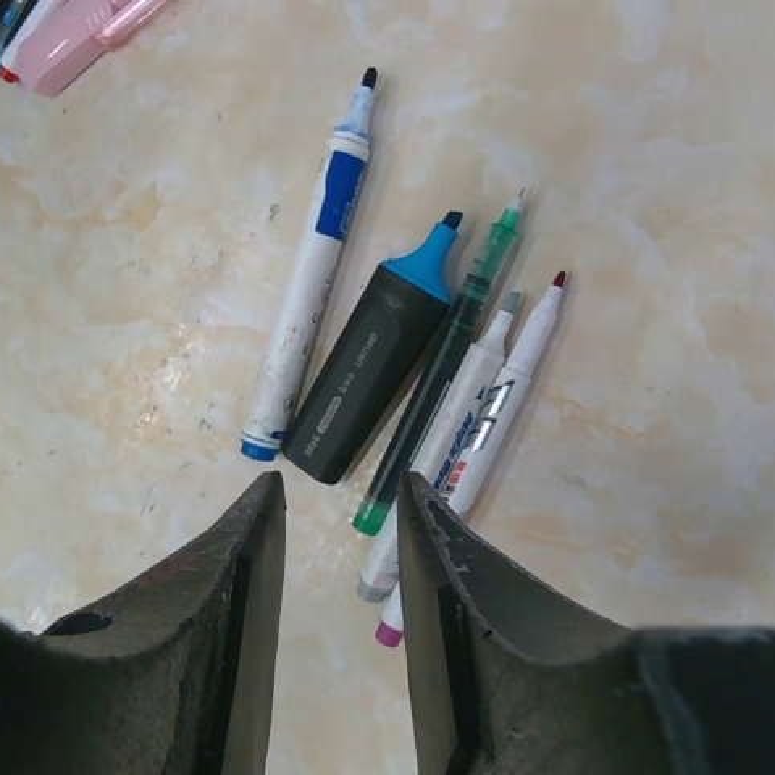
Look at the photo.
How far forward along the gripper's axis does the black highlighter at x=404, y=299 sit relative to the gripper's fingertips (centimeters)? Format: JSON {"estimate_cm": 8.6}
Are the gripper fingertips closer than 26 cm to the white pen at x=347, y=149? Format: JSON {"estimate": true}
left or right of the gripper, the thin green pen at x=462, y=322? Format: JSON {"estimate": "right"}
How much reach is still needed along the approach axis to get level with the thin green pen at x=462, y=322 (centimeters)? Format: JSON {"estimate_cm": 8.2}
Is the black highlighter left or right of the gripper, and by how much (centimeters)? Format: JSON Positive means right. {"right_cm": 1.8}
